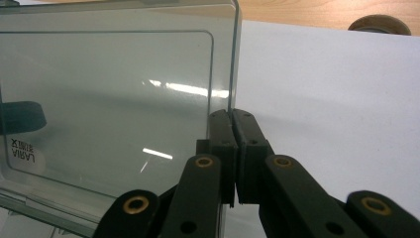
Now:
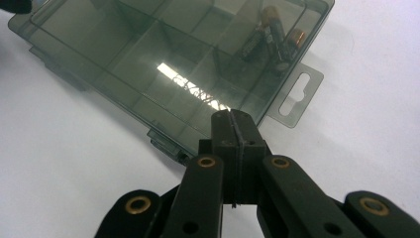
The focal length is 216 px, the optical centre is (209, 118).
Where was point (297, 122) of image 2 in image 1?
out of view
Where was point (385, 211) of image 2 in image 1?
on the gripper
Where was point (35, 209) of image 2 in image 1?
out of view
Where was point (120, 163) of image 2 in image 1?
out of view
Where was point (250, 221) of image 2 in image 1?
out of view
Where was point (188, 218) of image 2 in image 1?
on the gripper
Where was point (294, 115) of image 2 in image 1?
out of view
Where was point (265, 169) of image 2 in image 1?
on the gripper
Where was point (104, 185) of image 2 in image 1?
out of view
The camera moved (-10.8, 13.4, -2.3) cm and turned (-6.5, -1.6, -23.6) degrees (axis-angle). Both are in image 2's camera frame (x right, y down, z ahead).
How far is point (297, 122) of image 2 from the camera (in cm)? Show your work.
Match in image 1: out of view, so can't triangulate
Depth by eye ≈ 16.0 cm
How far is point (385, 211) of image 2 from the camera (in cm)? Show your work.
Match in image 1: it moves with the camera, so can't triangulate
Depth by eye ≈ 5.4 cm
